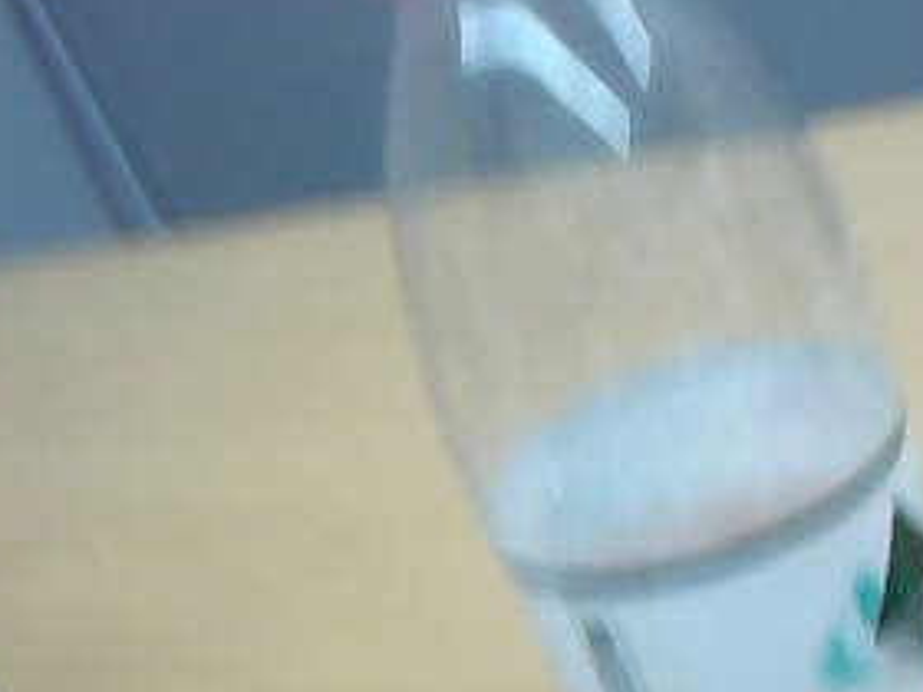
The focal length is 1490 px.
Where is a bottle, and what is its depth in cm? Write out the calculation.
Location: (660, 377)
Opposite edges: (488, 528), (889, 359)
Size in pixels = √((889 − 488)² + (528 − 359)²) = 435 px
True size ≈ 5.9 cm
Distance = focal length × true size ÷ size in pixels = 1490 × 5.9 ÷ 435 = 20.2 cm
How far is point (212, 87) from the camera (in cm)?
242.5
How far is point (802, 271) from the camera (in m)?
0.19
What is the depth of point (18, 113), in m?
2.55
